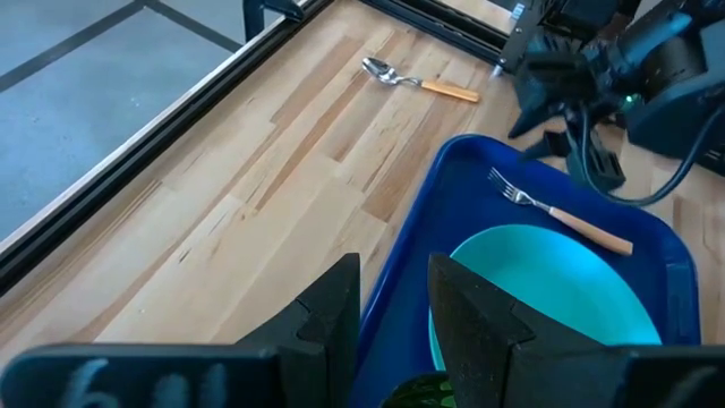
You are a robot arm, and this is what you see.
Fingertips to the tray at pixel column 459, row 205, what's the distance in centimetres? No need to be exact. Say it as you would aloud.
thirty-eight centimetres
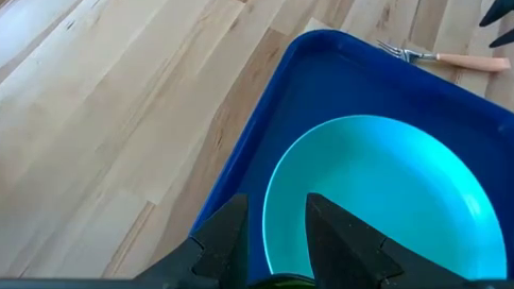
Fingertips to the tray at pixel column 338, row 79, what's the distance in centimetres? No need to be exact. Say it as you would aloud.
thirty-eight centimetres
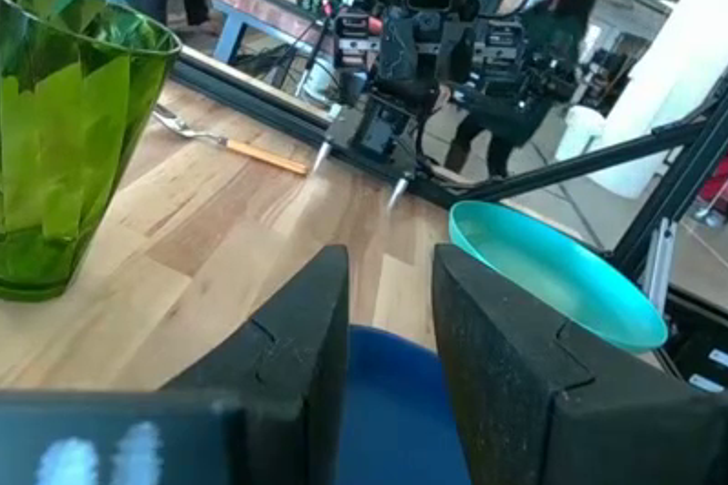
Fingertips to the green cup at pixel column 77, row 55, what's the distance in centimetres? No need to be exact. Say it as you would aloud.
twenty-two centimetres
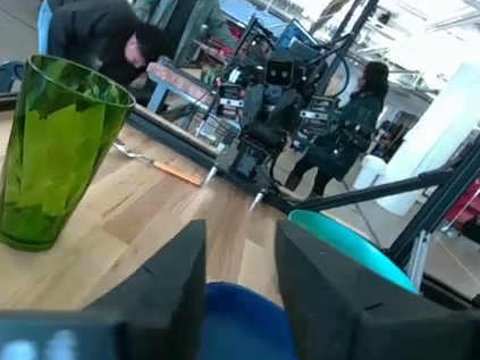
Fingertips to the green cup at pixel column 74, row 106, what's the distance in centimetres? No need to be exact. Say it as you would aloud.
twenty-one centimetres
